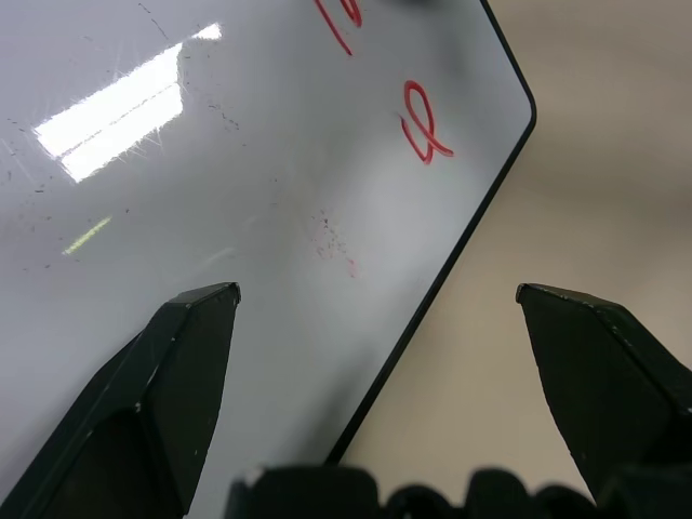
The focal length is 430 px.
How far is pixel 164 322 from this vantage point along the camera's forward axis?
0.073 m

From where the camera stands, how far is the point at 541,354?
0.096 m

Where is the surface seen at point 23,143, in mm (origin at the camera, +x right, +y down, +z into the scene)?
(-73, -27, 96)

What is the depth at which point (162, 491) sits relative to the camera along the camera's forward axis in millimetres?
66

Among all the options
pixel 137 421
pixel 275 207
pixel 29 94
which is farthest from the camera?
pixel 275 207

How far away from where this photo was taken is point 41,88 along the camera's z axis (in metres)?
0.098

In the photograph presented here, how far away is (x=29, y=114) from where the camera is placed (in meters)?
0.097

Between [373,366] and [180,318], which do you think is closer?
[180,318]

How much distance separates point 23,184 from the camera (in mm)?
96

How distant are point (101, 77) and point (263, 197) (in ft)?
0.172

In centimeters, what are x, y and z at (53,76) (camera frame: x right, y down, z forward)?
(-6.9, -4.4, 10.0)

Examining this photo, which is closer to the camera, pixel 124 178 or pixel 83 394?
pixel 83 394

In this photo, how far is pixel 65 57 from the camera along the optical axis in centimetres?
10.1

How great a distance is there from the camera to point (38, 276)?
0.318ft

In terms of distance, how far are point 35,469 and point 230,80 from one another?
10.9cm

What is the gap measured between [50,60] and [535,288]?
5.03 inches

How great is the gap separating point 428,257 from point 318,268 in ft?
0.195
